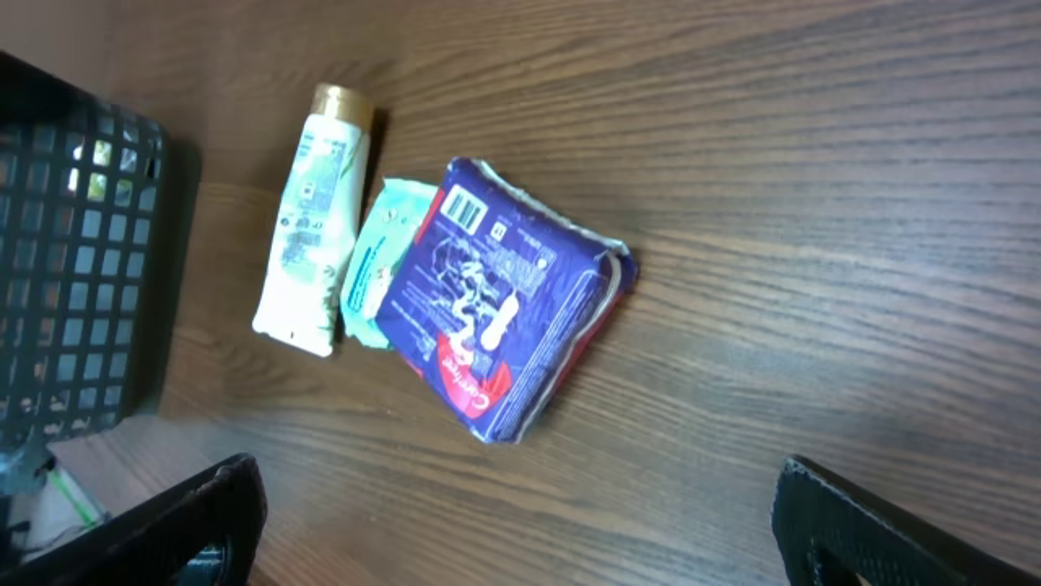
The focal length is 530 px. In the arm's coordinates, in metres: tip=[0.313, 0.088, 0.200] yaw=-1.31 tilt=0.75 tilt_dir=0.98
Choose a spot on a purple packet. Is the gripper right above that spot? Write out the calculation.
Purple packet: at (511, 282)
Going straight down, the gripper lands at: (730, 397)
Gap right in the picture ≈ -0.101 m
Gap up in the picture ≈ 0.061 m
Picture right, in the arm's axes = (cos(yaw), sin(yaw)) = (cos(-1.31), sin(-1.31)) = (0.258, -0.966)
Picture up, in the arm's axes = (-sin(yaw), cos(yaw)) = (0.966, 0.258)
Move = gap right * picture right + gap up * picture up = -0.101 * (0.258, -0.966) + 0.061 * (0.966, 0.258) = (0.033, 0.113) m
Goal = tip + move = (0.313, 0.088) + (0.033, 0.113) = (0.346, 0.201) m
Length of the move = sqrt(0.033^2 + 0.113^2) = 0.118 m
Lined up (within 0.02 m)? 0.118 >= 0.02, so no
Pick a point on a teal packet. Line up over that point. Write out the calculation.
Teal packet: at (396, 217)
Going straight down, the gripper lands at: (730, 397)
Gap right in the picture ≈ -0.222 m
Gap up in the picture ≈ 0.120 m
Picture right, in the arm's axes = (cos(yaw), sin(yaw)) = (cos(-1.31), sin(-1.31)) = (0.258, -0.966)
Picture up, in the arm's axes = (-sin(yaw), cos(yaw)) = (0.966, 0.258)
Move = gap right * picture right + gap up * picture up = -0.222 * (0.258, -0.966) + 0.120 * (0.966, 0.258) = (0.059, 0.245) m
Goal = tip + move = (0.313, 0.088) + (0.059, 0.245) = (0.372, 0.333) m
Length of the move = sqrt(0.059^2 + 0.245^2) = 0.252 m
Already lined up (within 0.02 m)? 0.252 >= 0.02, so no
